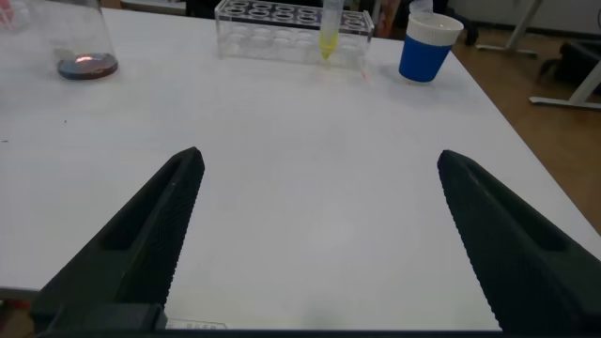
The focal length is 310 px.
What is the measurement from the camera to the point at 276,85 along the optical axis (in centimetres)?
44.7

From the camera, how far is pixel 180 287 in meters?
0.221

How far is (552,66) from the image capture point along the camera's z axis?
8.113 feet

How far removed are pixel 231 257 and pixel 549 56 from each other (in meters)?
3.562

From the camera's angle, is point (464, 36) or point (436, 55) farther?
point (464, 36)

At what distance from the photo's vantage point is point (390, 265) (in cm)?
25.1

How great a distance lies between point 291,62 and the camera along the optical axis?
0.503 meters

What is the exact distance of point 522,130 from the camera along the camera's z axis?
1.766 meters

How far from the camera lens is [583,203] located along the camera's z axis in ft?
4.467

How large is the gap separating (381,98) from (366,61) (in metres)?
0.120

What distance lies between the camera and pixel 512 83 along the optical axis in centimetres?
221.5

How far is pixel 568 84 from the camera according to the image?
2.287 metres

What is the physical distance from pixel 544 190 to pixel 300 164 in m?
0.273

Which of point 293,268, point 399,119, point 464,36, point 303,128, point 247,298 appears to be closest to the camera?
point 247,298

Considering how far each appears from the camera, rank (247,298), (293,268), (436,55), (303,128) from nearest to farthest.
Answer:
(247,298) → (293,268) → (303,128) → (436,55)

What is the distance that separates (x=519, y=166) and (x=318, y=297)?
0.989 ft

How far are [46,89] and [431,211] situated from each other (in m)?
0.484

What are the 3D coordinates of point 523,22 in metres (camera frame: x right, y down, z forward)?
(1.849, -1.233, 2.472)

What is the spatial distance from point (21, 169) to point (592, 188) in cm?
203.4

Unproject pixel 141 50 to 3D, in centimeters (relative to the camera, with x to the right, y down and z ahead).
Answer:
(-25.4, -19.8, 49.0)

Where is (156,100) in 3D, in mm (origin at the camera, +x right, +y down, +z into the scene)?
(-183, -92, 391)

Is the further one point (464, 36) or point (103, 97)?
point (464, 36)

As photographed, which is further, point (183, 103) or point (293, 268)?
point (183, 103)
